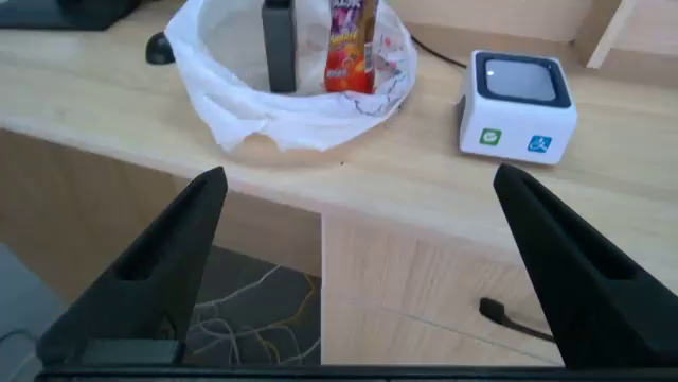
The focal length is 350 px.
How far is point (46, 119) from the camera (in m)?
0.387
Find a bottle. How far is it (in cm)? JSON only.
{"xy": [350, 68], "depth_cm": 40.2}
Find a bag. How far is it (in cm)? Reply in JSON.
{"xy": [311, 118], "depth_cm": 34.8}
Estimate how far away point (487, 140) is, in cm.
33.1
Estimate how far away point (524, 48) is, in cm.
55.7
